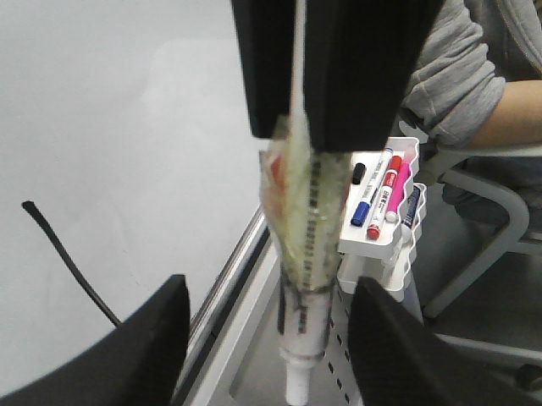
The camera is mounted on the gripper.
Prompt: Does the camera see the marker at (303, 287) from a shorter distance than the white holder at (394, 241)? Format: JSON
Response: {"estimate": true}

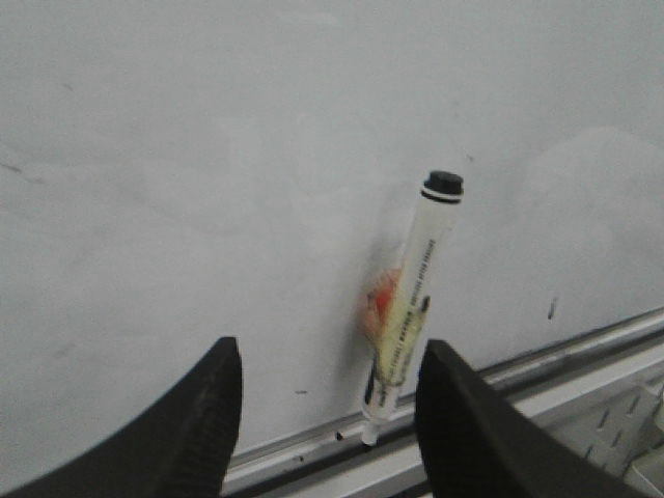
Prompt: Does the camera see the surface at (389, 16) from a shorter distance than the marker at (415, 301)? Format: JSON
Response: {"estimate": true}

